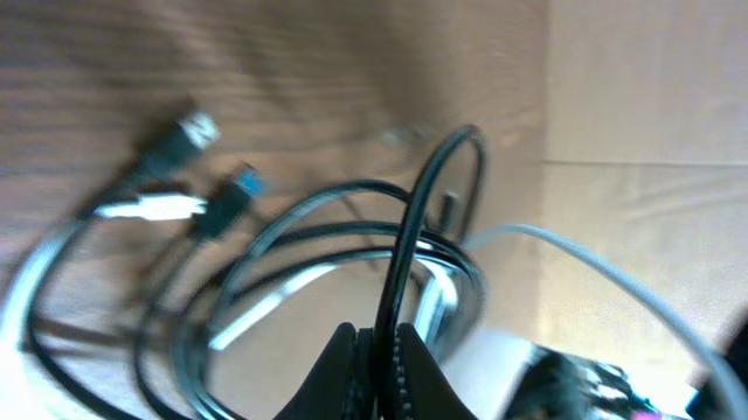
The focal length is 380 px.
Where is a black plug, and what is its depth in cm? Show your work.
Position in the image: (240, 188)
Edge pixels: (196, 235), (257, 172)
Apparent size = sqrt((257 - 196)^2 + (235 - 172)^2) = 88 px
Actual size: about 4.4 cm
Distance = focal length * actual size / apparent size = 380 * 4.4 / 88 = 19.0 cm
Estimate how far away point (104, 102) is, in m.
0.140
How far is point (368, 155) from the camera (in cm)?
27.7
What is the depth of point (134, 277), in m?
0.155
